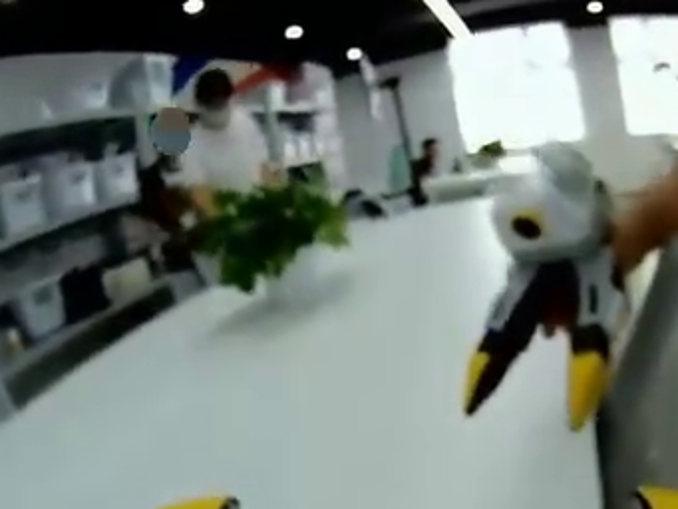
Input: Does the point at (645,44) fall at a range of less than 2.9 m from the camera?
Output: no
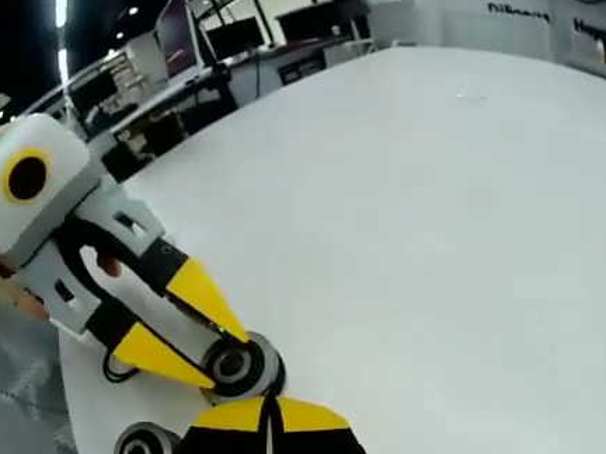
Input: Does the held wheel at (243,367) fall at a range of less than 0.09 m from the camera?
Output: no
